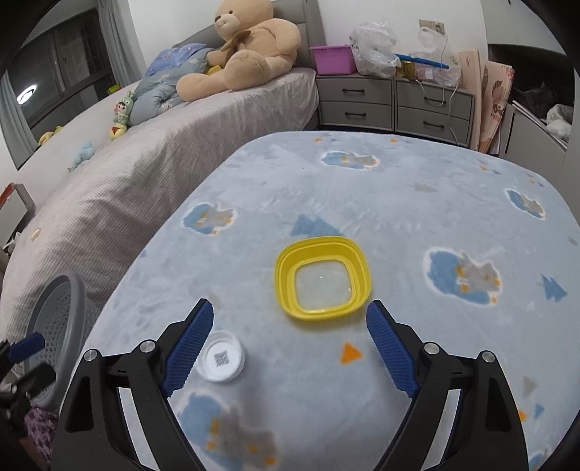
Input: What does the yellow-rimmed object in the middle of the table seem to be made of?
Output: Plastic
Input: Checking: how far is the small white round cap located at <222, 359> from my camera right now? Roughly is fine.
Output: 147 mm
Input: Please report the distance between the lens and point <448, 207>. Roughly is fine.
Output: 208 mm
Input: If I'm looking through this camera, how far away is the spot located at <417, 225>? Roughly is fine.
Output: 200 mm
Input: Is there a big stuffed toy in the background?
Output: Yes, there is.
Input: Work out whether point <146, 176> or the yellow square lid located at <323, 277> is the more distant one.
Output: Point <146, 176>
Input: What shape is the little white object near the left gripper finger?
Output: Round
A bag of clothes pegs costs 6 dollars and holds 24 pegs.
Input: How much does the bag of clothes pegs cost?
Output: 6 dollars
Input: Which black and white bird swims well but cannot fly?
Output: A penguin
